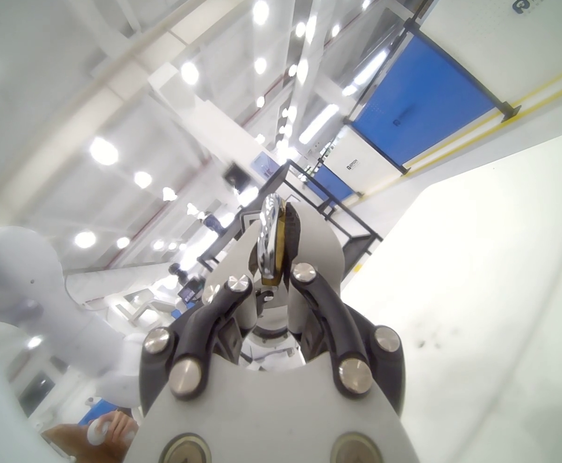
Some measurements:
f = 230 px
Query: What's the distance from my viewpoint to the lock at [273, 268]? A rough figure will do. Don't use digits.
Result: Eleven centimetres.
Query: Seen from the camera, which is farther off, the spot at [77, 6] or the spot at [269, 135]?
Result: The spot at [269, 135].
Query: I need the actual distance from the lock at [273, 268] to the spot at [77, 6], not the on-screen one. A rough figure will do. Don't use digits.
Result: Three hundred twenty-two centimetres.
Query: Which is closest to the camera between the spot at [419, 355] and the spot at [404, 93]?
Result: The spot at [419, 355].
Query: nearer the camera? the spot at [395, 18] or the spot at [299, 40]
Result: The spot at [299, 40].
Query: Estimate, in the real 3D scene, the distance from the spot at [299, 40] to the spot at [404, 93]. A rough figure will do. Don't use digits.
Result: Three hundred seventeen centimetres.
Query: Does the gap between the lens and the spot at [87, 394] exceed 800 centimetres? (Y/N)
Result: N.
